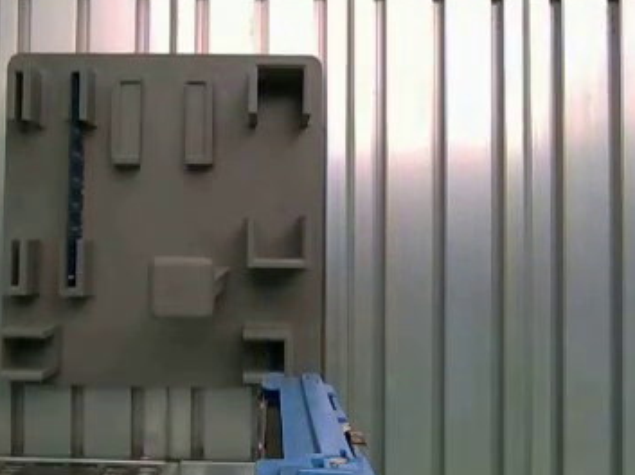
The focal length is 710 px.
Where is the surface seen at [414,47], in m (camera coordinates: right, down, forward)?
(0.064, -0.127, 0.482)

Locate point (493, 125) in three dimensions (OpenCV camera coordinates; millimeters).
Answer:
(117, -75, 484)

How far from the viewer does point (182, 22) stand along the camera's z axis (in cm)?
46.9

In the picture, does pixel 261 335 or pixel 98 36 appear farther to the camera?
pixel 98 36

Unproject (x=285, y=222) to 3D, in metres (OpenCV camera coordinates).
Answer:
(-0.022, -0.010, 0.463)

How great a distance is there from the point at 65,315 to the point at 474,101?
0.996 feet

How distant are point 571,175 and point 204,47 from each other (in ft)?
0.85

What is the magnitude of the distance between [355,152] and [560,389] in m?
0.21

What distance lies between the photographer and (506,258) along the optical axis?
481 mm

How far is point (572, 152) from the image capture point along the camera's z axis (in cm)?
48.7

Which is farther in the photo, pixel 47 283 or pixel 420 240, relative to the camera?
pixel 420 240

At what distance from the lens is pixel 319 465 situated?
154mm

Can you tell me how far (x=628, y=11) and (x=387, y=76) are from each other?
0.17 metres

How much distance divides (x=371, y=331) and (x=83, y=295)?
18.9 centimetres

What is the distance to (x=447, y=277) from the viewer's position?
1.567 ft

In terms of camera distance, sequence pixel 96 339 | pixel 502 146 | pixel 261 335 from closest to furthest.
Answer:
pixel 261 335 → pixel 96 339 → pixel 502 146

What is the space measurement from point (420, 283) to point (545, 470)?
5.90 inches

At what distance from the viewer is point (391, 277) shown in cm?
47.5

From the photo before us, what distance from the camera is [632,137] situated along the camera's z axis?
0.49 metres

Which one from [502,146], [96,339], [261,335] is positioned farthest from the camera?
[502,146]

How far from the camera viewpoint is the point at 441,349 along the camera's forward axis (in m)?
0.48

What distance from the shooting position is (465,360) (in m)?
0.48

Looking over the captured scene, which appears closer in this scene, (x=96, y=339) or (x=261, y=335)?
(x=261, y=335)
